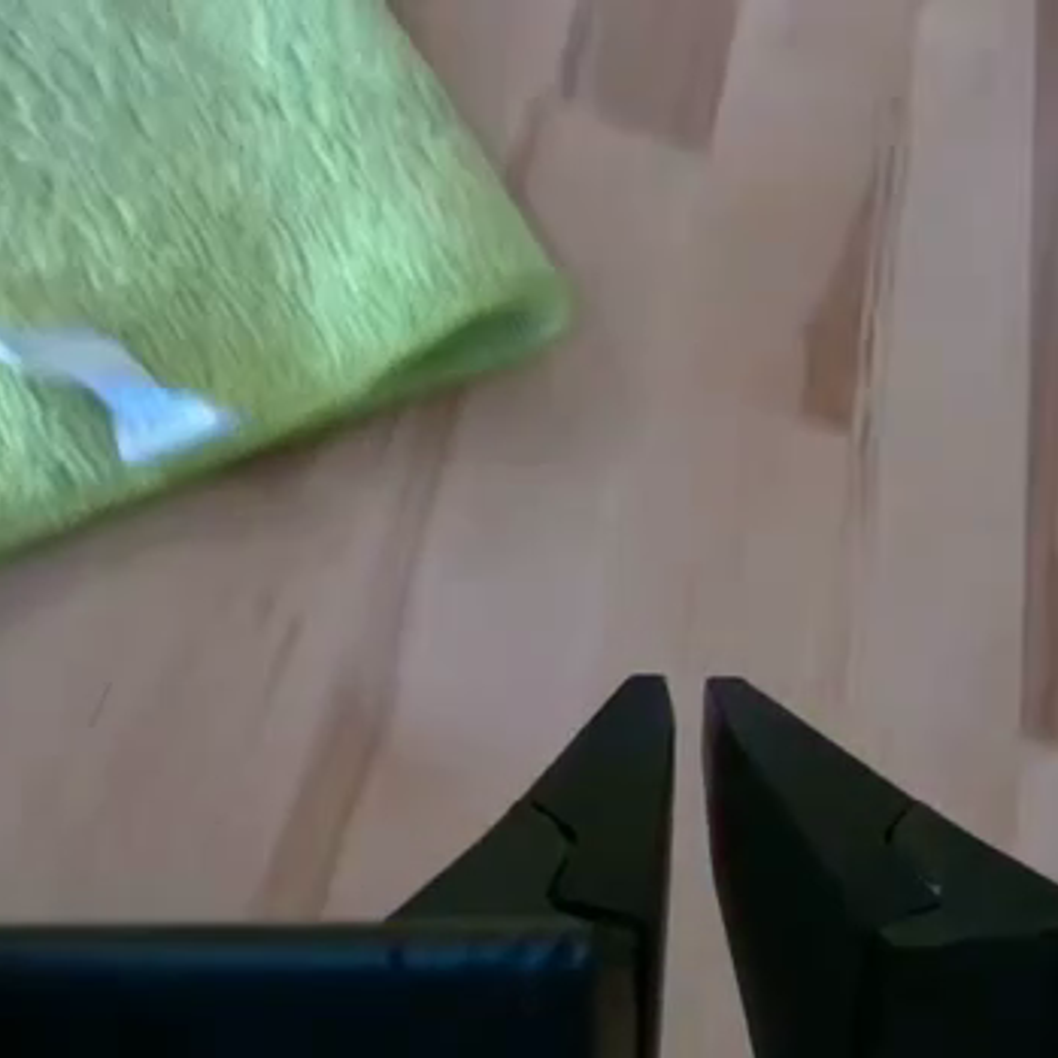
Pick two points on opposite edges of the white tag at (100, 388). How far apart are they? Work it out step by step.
Real size ≈ 3.9 cm
Opposite edges: (4, 327), (193, 448)
Size in pixels = √((193 − 4)² + (448 − 327)²) = 224 px
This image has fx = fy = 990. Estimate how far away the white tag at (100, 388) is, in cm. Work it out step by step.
Depth = focal length × real size ÷ size in pixels = 990 × 3.9 ÷ 224 = 17.2 cm
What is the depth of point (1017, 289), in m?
0.25
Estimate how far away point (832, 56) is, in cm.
25.9
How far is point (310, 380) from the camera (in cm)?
18.4
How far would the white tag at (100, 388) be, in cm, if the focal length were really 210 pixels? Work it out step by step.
Depth = focal length × real size ÷ size in pixels = 210 × 3.9 ÷ 224 = 3.7 cm
